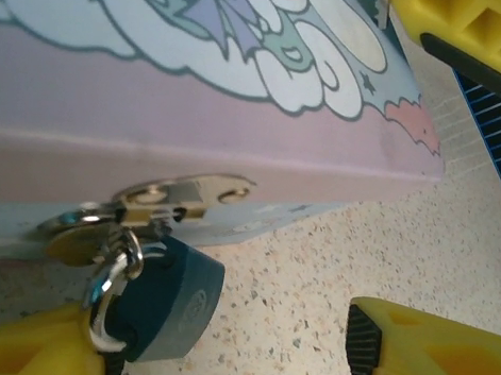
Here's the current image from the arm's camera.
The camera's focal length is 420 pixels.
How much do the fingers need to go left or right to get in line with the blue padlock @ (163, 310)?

Left by 14 millimeters.

